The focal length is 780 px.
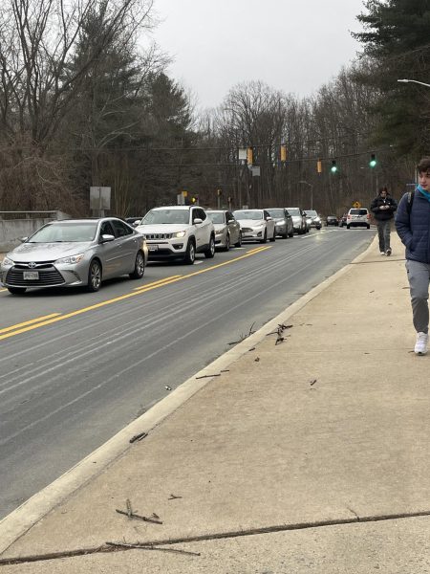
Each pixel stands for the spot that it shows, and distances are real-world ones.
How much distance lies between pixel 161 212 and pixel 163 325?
1338 centimetres

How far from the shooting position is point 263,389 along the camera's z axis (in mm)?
6176

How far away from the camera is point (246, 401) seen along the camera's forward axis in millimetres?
5832

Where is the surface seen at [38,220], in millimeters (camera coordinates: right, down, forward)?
(-7064, -2661, 31109)

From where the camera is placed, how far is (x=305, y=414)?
5355 mm

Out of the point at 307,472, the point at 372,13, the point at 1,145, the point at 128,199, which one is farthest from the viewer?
the point at 128,199

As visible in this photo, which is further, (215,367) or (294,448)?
(215,367)

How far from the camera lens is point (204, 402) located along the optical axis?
586cm

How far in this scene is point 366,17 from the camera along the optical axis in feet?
146

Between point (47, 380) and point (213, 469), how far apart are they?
3289 millimetres

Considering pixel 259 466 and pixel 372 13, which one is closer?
pixel 259 466

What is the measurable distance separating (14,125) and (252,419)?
38.3 meters

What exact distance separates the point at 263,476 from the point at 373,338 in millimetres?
4454

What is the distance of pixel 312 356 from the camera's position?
7488 millimetres

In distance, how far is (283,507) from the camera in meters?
3.75

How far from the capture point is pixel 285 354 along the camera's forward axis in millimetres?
7645

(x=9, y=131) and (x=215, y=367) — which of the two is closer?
(x=215, y=367)

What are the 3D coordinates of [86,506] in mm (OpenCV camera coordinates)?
(-639, 1090, 3857)

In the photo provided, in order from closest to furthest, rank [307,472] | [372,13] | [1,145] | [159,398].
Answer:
[307,472] < [159,398] < [1,145] < [372,13]

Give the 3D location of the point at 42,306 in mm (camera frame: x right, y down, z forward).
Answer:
(-2881, 327, 12969)

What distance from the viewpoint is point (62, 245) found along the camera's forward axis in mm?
15266

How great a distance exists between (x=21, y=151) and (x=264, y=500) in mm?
31835

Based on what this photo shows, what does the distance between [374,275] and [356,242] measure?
18.5 metres
